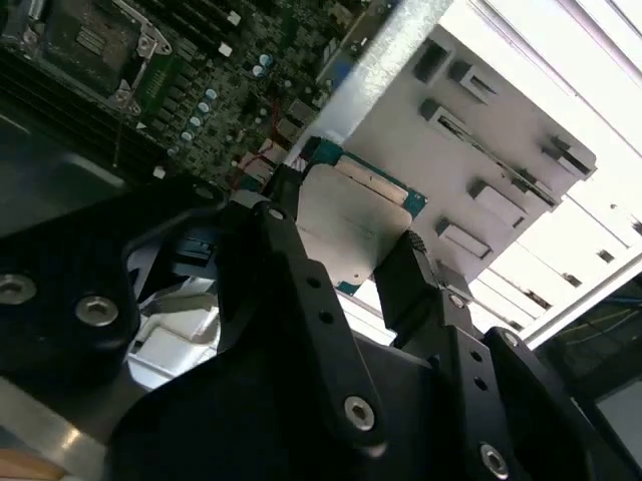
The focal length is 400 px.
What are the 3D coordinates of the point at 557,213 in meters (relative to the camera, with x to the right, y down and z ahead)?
(0.231, -0.023, 0.383)

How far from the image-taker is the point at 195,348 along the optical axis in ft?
0.806

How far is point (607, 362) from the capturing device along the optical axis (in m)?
1.558

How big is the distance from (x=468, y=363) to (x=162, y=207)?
0.080m

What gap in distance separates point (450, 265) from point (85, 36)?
37.2 centimetres

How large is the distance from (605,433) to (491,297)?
1196 millimetres

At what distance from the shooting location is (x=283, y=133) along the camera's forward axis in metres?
0.315

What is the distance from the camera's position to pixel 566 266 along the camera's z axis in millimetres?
413

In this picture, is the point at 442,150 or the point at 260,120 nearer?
the point at 260,120

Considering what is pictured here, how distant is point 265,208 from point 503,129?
0.963ft

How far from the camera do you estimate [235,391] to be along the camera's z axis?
0.067 metres

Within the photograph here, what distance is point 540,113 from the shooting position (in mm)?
330

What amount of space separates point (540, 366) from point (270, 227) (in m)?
0.083

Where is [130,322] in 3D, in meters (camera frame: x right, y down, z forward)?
(-0.031, 0.014, 0.064)

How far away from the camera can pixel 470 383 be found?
0.084 meters

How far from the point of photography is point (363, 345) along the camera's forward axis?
88 mm

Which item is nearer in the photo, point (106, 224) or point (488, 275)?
point (106, 224)

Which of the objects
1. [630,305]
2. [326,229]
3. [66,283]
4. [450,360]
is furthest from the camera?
[630,305]

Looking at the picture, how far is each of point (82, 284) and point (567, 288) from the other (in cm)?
47.7

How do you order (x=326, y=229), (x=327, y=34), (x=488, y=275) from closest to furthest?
(x=326, y=229)
(x=327, y=34)
(x=488, y=275)

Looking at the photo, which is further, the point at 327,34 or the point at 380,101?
the point at 380,101

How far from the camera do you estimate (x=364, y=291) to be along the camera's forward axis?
0.430 m

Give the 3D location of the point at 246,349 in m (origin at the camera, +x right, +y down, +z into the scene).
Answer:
(-0.014, 0.022, 0.077)
